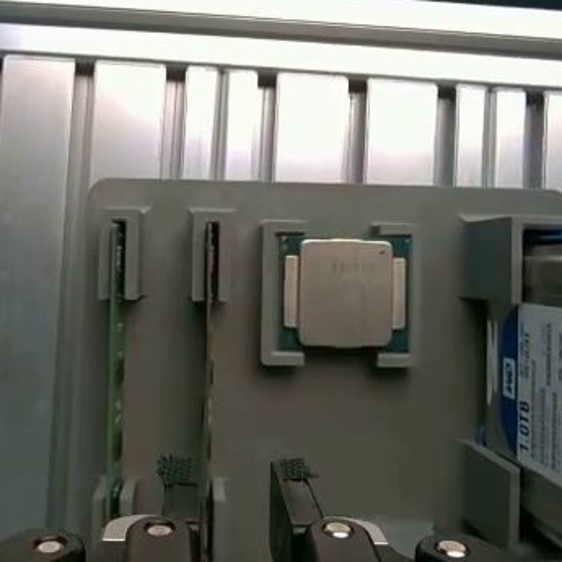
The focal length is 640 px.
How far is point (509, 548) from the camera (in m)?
0.231
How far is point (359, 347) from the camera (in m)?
0.269
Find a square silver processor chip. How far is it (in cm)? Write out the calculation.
Location: (344, 272)
Opposite edges: (343, 347), (346, 240)
Apparent size = √((346 - 343)² + (347 - 240)²) = 107 px
Real size ≈ 4.3 cm
Distance from the camera = focal length × real size / apparent size = 640 × 4.3 / 107 = 25.7 cm
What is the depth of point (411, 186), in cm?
27.5
